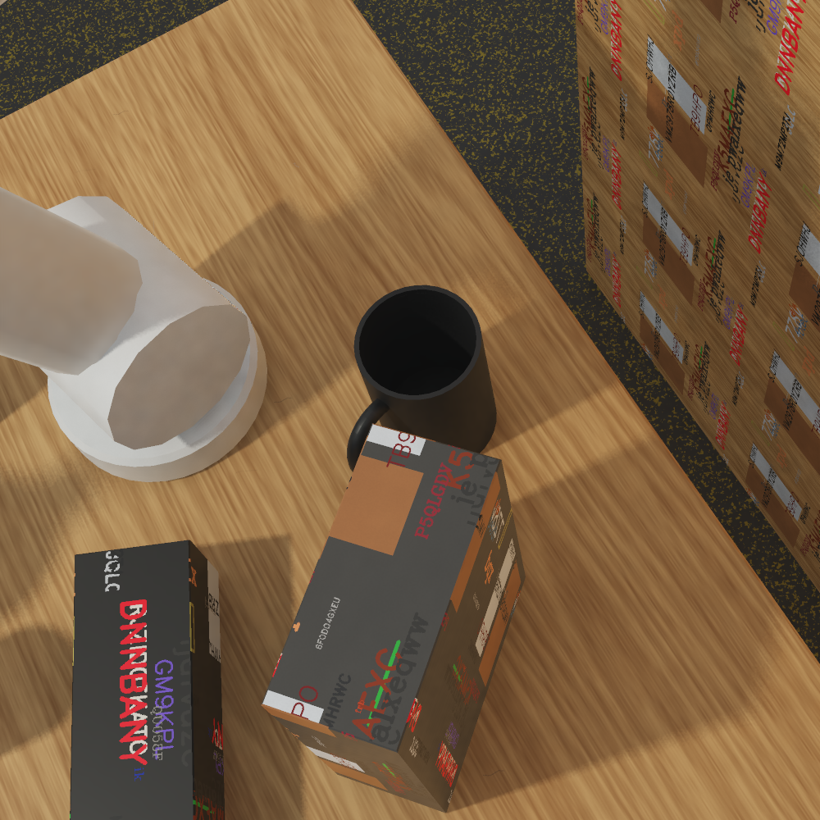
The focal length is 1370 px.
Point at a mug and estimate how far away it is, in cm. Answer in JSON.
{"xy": [423, 361], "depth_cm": 88.7}
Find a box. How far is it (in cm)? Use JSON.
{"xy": [403, 617], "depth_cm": 63.6}
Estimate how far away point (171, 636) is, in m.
0.782
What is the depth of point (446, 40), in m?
1.929
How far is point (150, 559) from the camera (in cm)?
80.4
